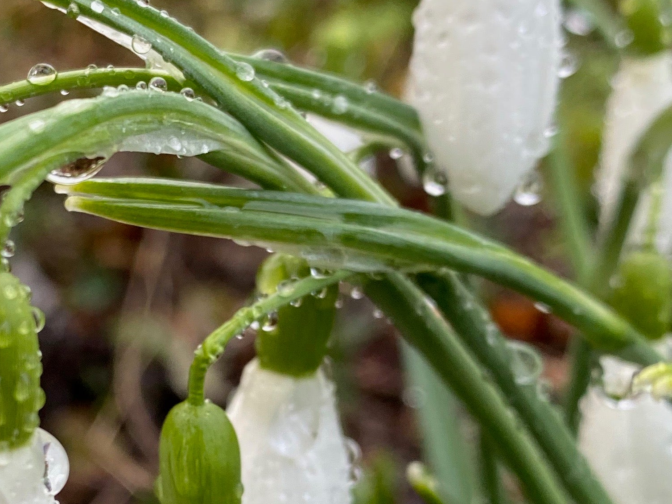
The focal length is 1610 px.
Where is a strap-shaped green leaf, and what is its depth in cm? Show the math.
Position in the image: (352, 242)
Edges: (76, 187), (653, 348)
Span in the image = √((653 - 76)² + (348 - 187)²) = 599 px
Real span ≈ 3.2 cm
Depth = focal length · real span / span in the image = 1610 · 3.2 / 599 = 8.6 cm
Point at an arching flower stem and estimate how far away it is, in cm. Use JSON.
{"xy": [243, 324], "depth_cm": 8.3}
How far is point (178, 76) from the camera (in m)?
0.09
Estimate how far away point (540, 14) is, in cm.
9.6
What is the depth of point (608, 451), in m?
0.11
